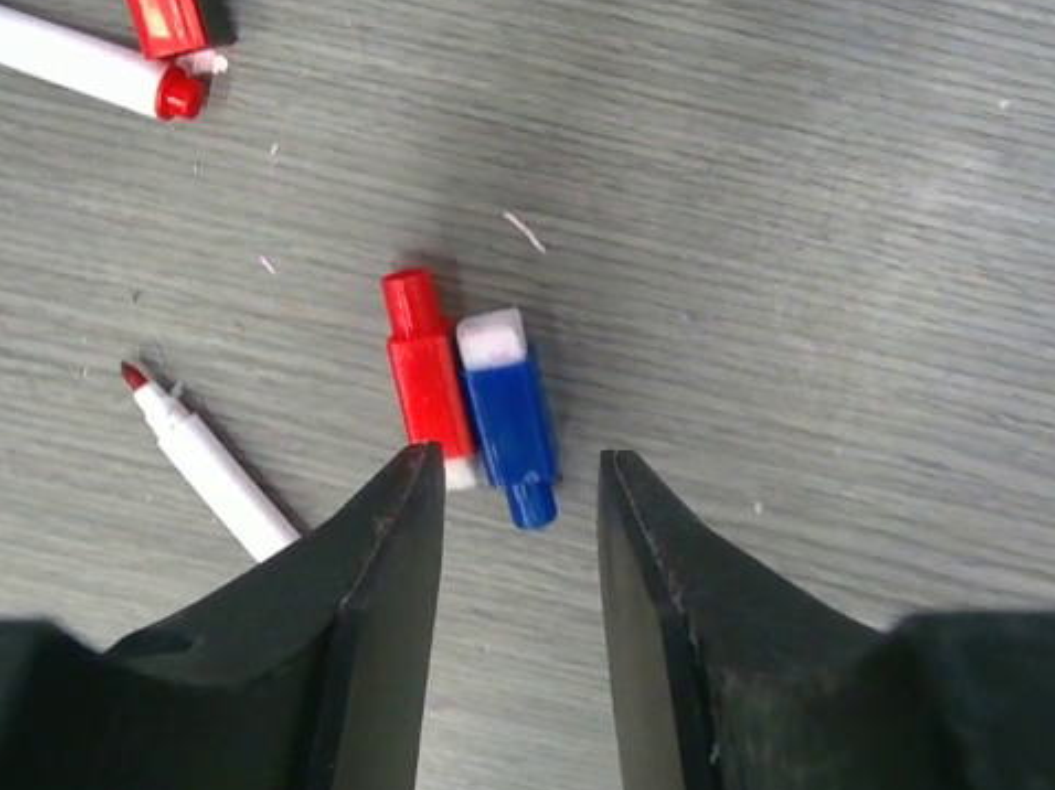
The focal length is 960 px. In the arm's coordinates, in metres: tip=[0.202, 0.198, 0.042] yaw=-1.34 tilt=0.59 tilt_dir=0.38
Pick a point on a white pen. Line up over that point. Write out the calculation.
White pen: pixel (224, 486)
Spot straight below the gripper: (529, 419)
Error right in the image ≈ -0.061 m
Error up in the image ≈ -0.018 m
Image right, in the arm's axes = (cos(yaw), sin(yaw)) = (cos(-1.34), sin(-1.34)) = (0.229, -0.973)
Image up, in the arm's axes = (-sin(yaw), cos(yaw)) = (0.973, 0.229)
Move = error right × image right + error up × image up = -0.061 × (0.229, -0.973) + (-0.018) × (0.973, 0.229) = (-0.031, 0.055) m
New position = tip + move = (0.202, 0.198) + (-0.031, 0.055) = (0.171, 0.253) m
Length of the move = √((-0.031)² + 0.055²) = 0.063 m
Lined up to begin with (within 0.02 m)? 0.063 ≥ 0.02, so no
